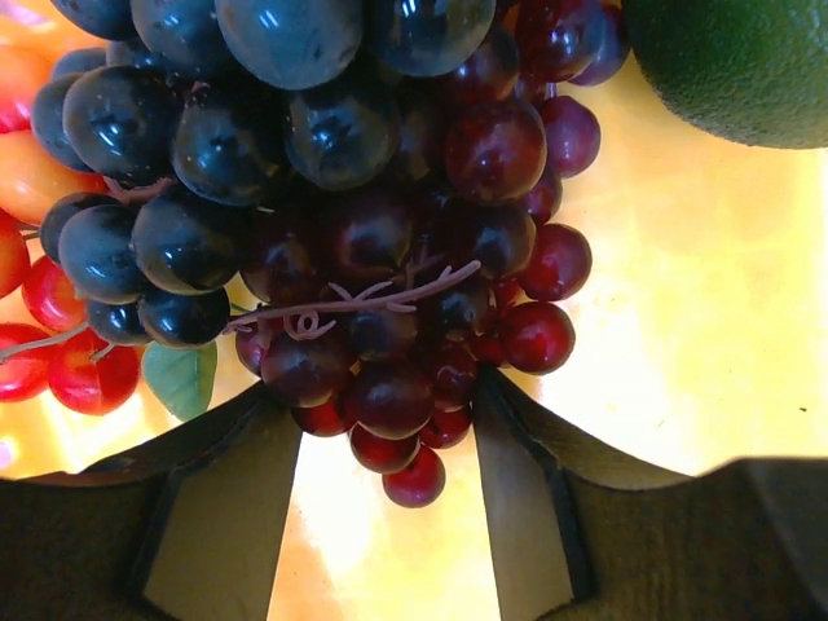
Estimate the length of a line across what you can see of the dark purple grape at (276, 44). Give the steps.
Real size ≈ 1.7 cm
Edge pixels: (228, 44), (359, 44)
Apparent size = 359 − 228 = 131 px
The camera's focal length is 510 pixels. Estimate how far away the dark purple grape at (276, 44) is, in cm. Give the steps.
Depth = focal length × real size / apparent size = 510 × 1.7 / 131 = 6.6 cm
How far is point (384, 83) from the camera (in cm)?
8.0
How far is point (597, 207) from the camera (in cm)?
13.4
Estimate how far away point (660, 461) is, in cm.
15.0
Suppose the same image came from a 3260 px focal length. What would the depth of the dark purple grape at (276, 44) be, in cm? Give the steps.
Depth = focal length × real size / apparent size = 3260 × 1.7 / 131 = 42.3 cm
